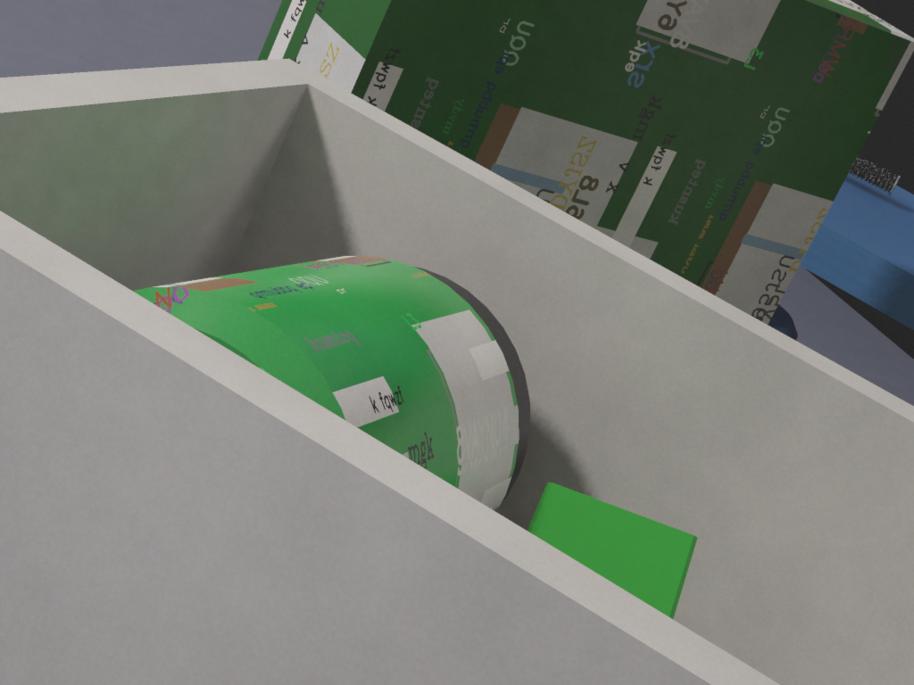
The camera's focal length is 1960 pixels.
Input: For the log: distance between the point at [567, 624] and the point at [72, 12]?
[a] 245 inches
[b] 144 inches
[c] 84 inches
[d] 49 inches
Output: b
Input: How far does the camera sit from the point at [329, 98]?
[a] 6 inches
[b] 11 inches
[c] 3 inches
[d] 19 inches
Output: d
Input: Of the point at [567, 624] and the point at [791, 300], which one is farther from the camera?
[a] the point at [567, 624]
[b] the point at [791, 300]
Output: b
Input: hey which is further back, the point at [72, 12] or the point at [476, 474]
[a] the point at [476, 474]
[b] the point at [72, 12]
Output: b
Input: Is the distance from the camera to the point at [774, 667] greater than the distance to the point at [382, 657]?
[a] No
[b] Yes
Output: b
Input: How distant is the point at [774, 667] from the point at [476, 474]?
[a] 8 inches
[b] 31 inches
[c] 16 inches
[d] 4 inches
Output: d
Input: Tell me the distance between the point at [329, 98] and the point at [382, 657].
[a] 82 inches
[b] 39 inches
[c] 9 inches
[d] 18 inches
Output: c
